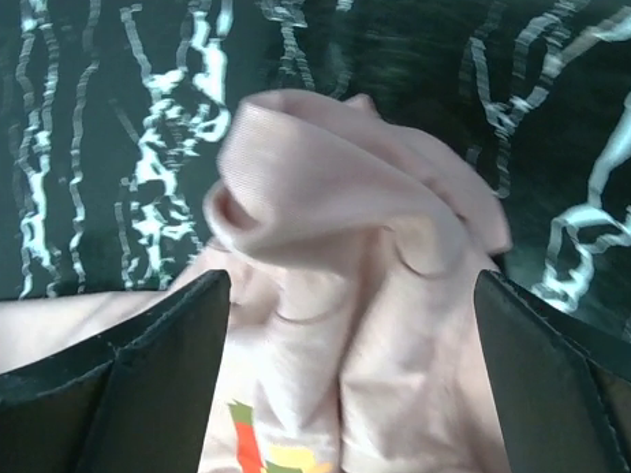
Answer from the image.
- what depth is the spot at (429, 320) at
No need to be exact. Spell it out.
- Two hundred six millimetres
- Quick sanity check: the spot at (406, 252) more than 100 millimetres out from the camera? Reply YES or NO.
- YES
- Estimate the distance between the camera and the spot at (97, 25). No need to be exact. Spell it out.
- Three hundred six millimetres
- Which one is deeper in the image, the spot at (428, 423) or the spot at (284, 330)?
- The spot at (428, 423)
- distance from camera to the spot at (283, 103)? No need to be exact. Spell it out.
- One hundred sixty-eight millimetres
- Tell me the distance from the camera to the spot at (507, 203). No need to be exact. Spell it out.
- Two hundred twenty-one millimetres
